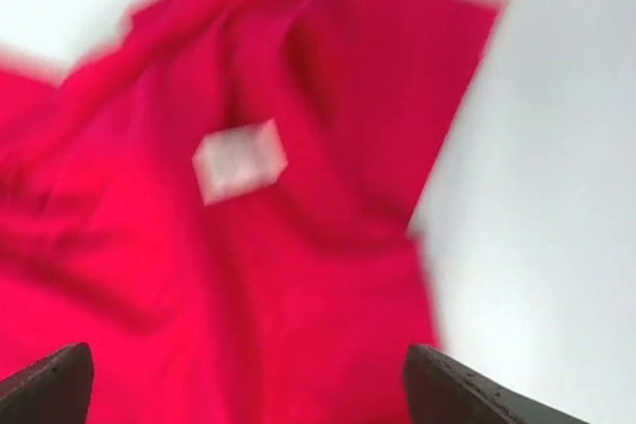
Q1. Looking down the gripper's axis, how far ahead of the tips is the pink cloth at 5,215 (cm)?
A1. ~19.4 cm

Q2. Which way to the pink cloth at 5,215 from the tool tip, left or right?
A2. Left

